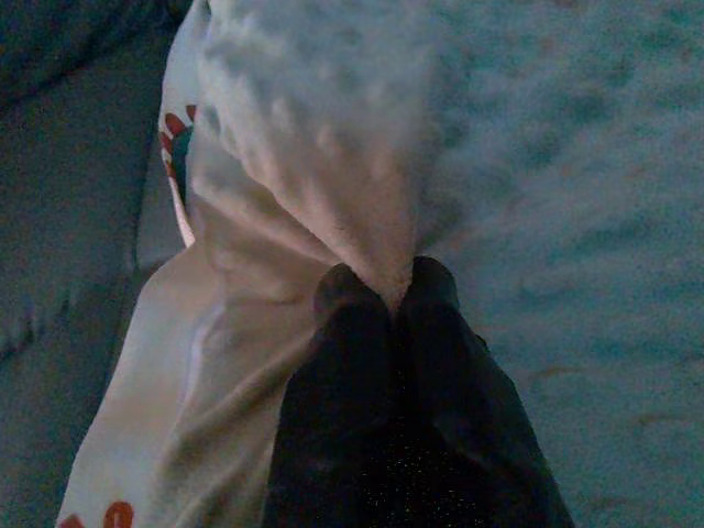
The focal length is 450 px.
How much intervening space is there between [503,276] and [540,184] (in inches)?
1.17

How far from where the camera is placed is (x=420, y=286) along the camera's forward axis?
0.268 ft

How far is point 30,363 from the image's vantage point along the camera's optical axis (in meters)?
0.274

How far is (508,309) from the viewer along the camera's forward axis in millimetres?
96

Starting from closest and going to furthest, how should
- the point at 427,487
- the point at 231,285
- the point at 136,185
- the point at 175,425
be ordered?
1. the point at 427,487
2. the point at 175,425
3. the point at 231,285
4. the point at 136,185

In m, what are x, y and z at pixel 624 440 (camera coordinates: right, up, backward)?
(0.048, -0.032, -0.080)

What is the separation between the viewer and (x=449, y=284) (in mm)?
83

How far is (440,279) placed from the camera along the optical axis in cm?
8.3

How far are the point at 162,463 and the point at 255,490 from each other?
0.019 metres

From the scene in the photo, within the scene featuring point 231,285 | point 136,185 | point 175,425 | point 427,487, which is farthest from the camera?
point 136,185

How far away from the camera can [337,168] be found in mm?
105

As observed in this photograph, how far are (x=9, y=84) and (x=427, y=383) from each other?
0.572 meters

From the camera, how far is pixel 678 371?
0.278ft

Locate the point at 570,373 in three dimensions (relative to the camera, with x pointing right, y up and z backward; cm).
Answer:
(4.2, -2.1, -8.7)

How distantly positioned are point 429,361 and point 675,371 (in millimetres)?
55

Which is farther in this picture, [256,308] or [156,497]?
[256,308]

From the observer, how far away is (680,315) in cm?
9.0

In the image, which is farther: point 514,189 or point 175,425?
point 514,189

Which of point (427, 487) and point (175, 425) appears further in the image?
point (175, 425)

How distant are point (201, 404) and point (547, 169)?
99 mm

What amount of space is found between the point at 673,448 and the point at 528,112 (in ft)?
0.288

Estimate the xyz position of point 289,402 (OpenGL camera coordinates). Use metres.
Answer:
(-0.009, -0.019, -0.062)

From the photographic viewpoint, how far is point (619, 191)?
10.8 centimetres
